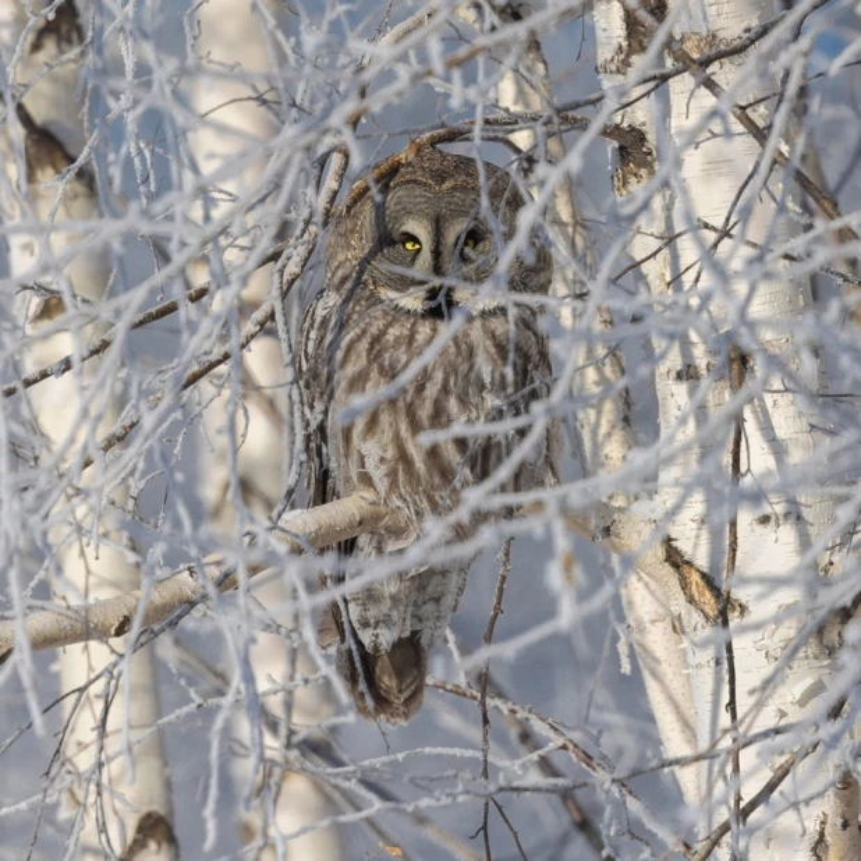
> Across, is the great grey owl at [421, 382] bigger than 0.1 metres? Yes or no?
yes
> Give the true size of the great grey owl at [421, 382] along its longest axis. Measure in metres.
approx. 0.62 metres
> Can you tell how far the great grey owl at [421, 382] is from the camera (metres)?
approx. 1.98 metres
